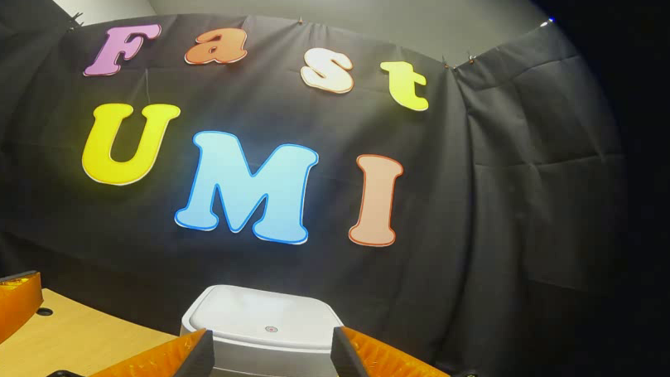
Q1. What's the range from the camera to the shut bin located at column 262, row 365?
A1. 19.6 cm

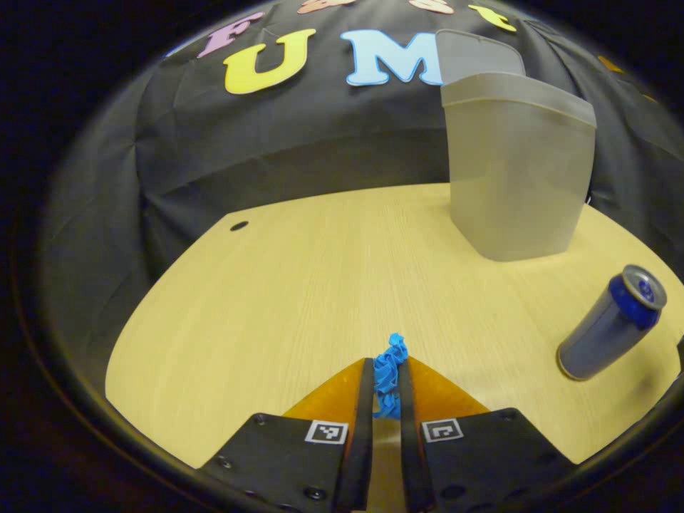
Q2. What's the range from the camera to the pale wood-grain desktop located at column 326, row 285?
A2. 33.1 cm

